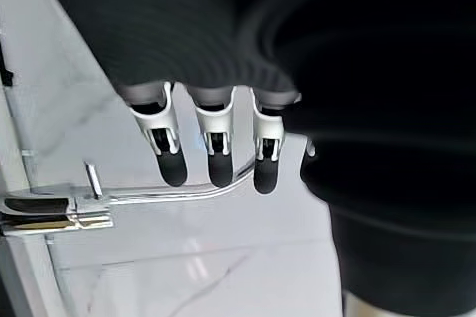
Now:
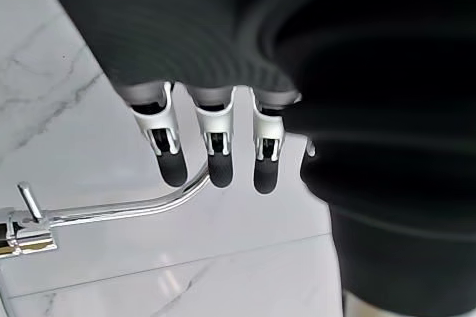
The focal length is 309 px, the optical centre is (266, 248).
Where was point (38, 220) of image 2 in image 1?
[98, 197]
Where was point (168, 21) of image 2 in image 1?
on the gripper
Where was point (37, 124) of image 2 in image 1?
[98, 103]
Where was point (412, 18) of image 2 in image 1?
on the gripper
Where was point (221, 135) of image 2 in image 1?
on the gripper
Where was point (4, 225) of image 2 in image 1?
[65, 200]
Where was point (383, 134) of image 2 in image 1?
on the gripper
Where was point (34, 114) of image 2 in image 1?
[96, 93]
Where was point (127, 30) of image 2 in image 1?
on the gripper
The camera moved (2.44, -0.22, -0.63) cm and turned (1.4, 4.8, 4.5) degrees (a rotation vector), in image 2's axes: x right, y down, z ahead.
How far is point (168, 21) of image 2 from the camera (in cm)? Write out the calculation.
Match in image 1: it moves with the camera, so can't triangulate
Depth ≈ 6.5 cm
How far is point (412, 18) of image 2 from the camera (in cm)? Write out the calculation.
Match in image 1: it moves with the camera, so can't triangulate
Depth ≈ 4.5 cm
